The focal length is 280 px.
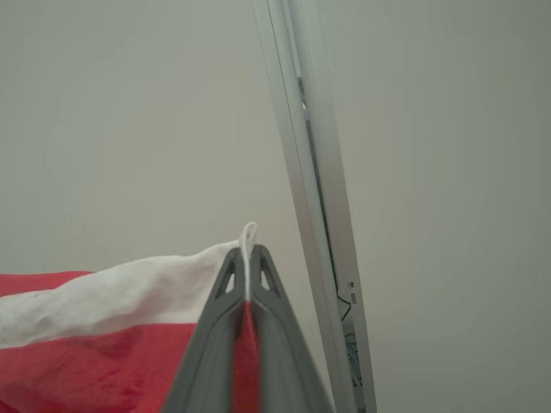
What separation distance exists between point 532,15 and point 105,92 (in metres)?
0.511

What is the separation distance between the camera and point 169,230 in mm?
433

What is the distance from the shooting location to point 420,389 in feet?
1.385

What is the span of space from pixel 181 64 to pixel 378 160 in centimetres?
28.3

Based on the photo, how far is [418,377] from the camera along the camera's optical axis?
420 mm

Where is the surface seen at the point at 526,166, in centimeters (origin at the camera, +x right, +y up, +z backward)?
(27.5, 4.3, -33.9)

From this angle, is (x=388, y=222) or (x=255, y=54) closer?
(x=255, y=54)

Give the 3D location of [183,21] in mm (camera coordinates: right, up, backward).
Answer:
(-114, 230, -356)

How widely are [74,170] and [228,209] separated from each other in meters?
0.262

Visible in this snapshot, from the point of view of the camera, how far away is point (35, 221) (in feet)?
1.516

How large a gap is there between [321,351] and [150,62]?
494mm

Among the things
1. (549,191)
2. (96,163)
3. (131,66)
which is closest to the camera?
(549,191)

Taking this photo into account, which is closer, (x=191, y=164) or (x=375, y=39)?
(x=375, y=39)

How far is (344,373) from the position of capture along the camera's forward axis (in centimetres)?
44.4

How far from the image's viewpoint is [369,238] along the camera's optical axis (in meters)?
0.404

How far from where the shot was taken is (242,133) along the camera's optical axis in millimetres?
386

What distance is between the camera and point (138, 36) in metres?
0.370

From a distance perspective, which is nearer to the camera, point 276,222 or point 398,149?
point 398,149

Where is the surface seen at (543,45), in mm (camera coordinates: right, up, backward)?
(271, 163, -314)

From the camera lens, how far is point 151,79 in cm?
38.2

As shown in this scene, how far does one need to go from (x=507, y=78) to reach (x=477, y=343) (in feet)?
1.061

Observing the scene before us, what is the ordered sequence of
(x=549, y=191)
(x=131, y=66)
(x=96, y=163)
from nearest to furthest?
1. (x=549, y=191)
2. (x=131, y=66)
3. (x=96, y=163)

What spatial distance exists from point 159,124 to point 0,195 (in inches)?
14.15
